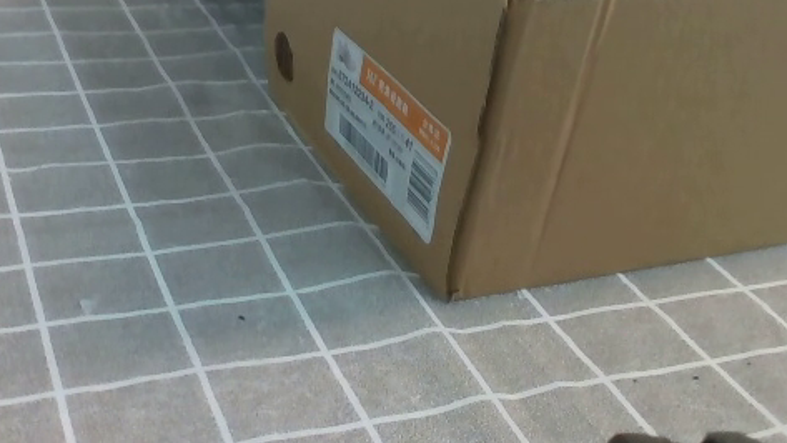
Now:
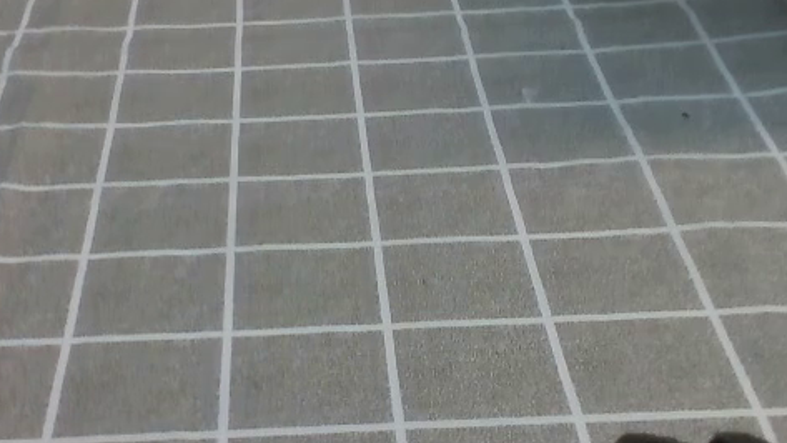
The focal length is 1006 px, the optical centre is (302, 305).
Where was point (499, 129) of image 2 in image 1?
[57, 347]
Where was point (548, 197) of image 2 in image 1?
[106, 424]
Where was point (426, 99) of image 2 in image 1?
out of view
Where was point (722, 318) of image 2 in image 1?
out of view
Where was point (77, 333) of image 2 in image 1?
out of view
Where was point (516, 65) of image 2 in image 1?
[75, 274]
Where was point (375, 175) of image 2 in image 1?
out of view
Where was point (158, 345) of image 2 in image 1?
out of view
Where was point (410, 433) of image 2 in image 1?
out of view
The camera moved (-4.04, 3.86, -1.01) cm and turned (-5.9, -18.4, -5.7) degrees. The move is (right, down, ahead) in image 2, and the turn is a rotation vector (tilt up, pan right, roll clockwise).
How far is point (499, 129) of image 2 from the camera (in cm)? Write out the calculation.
Same point in image 1: (57, 347)
Lens distortion: small
With the camera's turn undone = (57, 347) rotated by (5.9, 18.4, 5.7) degrees = (387, 235)
Disparity in x = 387 - 499 = -112 px
Pixels from centre = 387 - 302 = 85 px
Depth = (focal length * move right - pixels from centre * move ahead) / disparity = (1006 * (-4.04) - 85 * (-1.01)) / (-112) = (-4064.24 - (-85.85)) / (-112) = -3978.39 / (-112) = 35.5 cm
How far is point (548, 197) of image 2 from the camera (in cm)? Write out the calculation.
Same point in image 1: (106, 424)
Lens distortion: small
With the camera's turn undone = (106, 424) rotated by (5.9, 18.4, 5.7) degrees = (427, 315)
Disparity in x = 427 - 548 = -121 px
Pixels from centre = 427 - 302 = 125 px
Depth = (focal length * move right - pixels from centre * move ahead) / disparity = (1006 * (-4.04) - 125 * (-1.01)) / (-121) = (-4064.24 - (-126.25)) / (-121) = -3937.99 / (-121) = 32.5 cm
